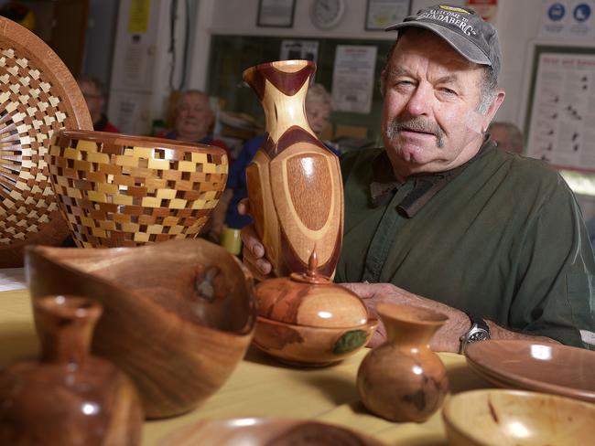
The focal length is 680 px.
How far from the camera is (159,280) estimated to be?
74 centimetres

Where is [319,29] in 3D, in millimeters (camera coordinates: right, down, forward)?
(154, -1382, 4879)

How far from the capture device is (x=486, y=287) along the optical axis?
152cm

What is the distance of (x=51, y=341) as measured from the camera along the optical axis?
428 mm

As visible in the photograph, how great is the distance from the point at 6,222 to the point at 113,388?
91 centimetres

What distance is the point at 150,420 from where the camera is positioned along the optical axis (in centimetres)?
62

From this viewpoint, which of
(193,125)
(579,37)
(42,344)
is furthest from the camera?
(193,125)

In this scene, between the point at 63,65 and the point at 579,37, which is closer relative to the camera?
the point at 63,65

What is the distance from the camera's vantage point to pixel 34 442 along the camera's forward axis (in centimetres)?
41

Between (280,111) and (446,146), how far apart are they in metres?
0.67

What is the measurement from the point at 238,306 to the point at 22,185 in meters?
0.70

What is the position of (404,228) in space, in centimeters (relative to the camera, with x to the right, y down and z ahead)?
(25, 1, 162)

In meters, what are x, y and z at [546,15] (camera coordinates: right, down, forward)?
(1.45, -1.21, 3.99)

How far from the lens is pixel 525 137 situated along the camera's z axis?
4.09 metres

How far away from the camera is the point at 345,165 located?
6.40ft

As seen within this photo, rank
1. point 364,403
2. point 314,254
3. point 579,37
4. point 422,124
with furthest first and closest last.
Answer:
point 579,37 → point 422,124 → point 314,254 → point 364,403

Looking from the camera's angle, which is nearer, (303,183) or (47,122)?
(303,183)

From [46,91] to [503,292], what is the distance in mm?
1028

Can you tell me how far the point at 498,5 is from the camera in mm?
4035

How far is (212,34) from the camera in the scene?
5371 mm

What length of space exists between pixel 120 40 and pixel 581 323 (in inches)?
193

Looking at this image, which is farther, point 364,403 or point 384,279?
point 384,279

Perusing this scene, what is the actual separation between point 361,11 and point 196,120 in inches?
53.4
